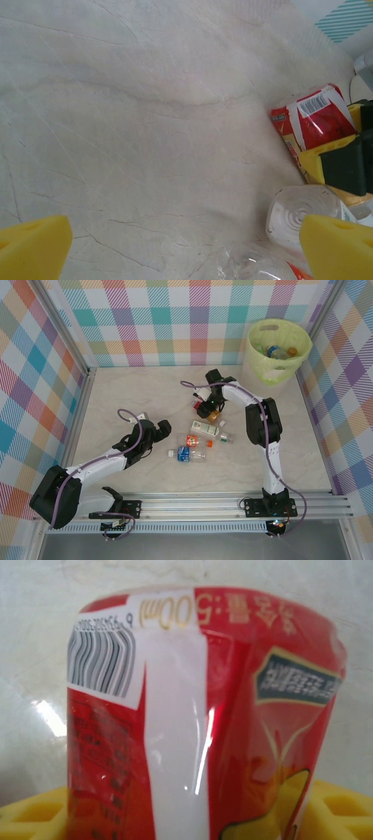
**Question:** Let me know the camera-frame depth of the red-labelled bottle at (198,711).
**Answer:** Around 4.6 centimetres.

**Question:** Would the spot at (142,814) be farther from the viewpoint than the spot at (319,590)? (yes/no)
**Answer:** No.

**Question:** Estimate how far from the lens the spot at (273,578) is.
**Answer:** Around 10.1 centimetres.

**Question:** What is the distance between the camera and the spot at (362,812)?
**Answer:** Around 6.2 centimetres.

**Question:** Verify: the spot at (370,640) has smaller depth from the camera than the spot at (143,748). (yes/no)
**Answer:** No.

